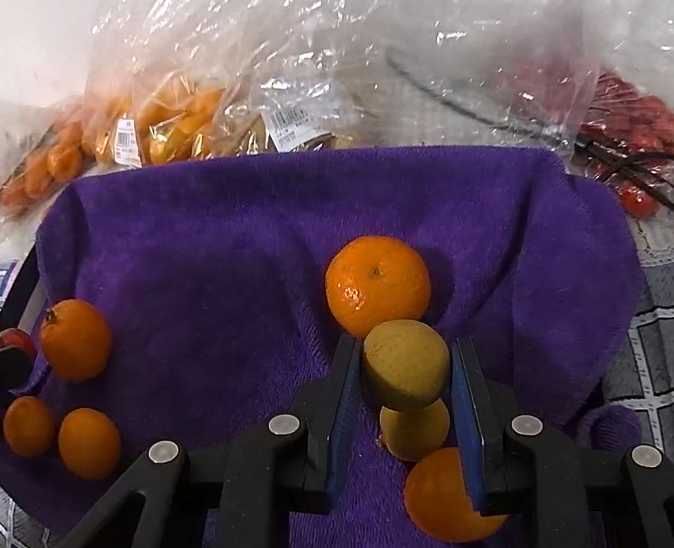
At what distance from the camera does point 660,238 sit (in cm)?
15.3

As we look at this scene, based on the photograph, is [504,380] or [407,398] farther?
[504,380]

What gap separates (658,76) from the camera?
17.5 cm

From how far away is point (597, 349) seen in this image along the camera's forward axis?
4.35 inches

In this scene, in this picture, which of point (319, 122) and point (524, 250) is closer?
point (524, 250)

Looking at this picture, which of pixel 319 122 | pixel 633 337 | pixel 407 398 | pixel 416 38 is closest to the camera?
pixel 407 398

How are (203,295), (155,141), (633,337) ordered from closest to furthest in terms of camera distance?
(633,337), (203,295), (155,141)

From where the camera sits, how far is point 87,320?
0.575 ft

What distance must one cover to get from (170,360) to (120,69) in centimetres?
23.5

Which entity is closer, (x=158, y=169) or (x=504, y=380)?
(x=504, y=380)

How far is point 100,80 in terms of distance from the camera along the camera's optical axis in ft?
0.89

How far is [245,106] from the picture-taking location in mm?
220

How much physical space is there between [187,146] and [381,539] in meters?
0.26

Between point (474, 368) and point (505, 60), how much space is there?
138mm

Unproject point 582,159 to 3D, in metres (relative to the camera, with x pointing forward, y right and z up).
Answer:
(0.175, 0.128, 0.060)

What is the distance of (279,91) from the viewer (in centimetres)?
20.6

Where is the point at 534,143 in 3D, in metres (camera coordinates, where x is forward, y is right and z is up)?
(0.175, 0.097, 0.065)

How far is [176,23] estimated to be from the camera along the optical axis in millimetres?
232

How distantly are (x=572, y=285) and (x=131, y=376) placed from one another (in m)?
0.21

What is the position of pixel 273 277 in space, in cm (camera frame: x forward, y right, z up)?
(19.5, -3.1, -0.2)

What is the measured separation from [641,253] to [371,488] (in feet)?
0.53

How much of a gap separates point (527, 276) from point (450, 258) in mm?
36

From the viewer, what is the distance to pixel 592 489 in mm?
58
